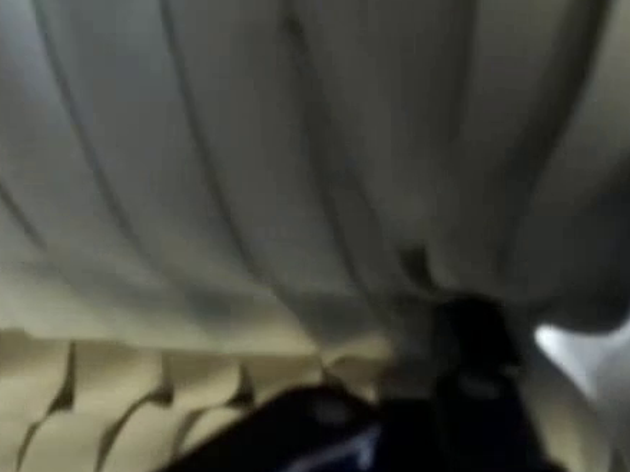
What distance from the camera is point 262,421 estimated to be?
0.119m

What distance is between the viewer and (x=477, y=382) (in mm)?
128

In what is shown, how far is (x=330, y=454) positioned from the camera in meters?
0.113

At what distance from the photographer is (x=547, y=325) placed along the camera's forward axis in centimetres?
13.5

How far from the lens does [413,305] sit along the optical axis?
0.475ft

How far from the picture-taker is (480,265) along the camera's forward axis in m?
0.131
